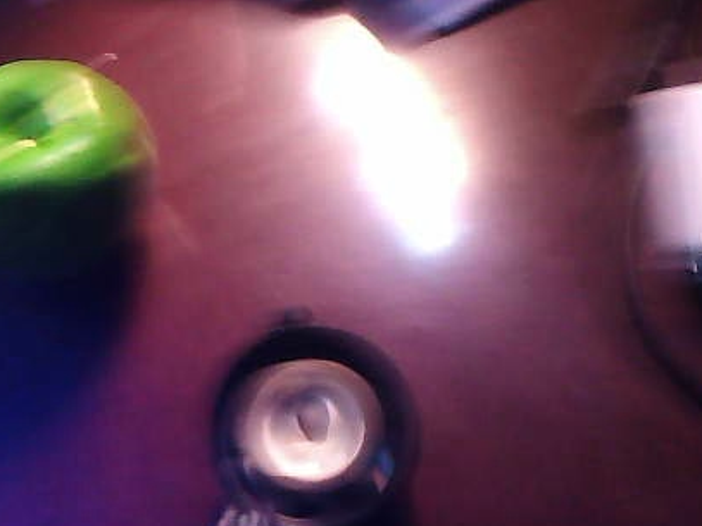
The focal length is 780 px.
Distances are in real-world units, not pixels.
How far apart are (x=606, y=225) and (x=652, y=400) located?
7.6 centimetres

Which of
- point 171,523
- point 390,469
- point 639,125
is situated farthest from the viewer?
point 639,125

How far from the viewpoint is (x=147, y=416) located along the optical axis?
291 millimetres

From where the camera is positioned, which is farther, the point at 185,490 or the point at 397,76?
the point at 397,76

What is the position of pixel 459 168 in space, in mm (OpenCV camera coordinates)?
(48, -42, 347)

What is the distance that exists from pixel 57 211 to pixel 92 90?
0.051m

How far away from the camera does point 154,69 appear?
0.392 meters

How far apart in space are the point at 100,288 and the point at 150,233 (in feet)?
0.105

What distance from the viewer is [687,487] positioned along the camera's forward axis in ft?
0.883

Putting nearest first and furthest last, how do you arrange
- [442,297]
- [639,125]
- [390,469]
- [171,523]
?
1. [390,469]
2. [171,523]
3. [442,297]
4. [639,125]

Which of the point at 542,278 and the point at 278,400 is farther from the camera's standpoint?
the point at 542,278

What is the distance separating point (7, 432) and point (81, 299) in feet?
0.190

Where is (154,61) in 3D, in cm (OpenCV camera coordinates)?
(-10.1, -10.4, 39.5)

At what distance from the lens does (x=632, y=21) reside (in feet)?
1.285

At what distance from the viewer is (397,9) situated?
399mm

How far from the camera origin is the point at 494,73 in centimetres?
37.8

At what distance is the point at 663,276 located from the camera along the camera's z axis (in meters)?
0.311

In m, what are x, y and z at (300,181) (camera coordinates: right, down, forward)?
(-0.022, -0.036, 0.348)

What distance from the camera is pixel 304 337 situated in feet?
0.837

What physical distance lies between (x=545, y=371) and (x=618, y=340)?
30 mm

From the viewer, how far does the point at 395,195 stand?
1.118 ft

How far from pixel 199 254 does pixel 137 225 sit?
0.109 ft
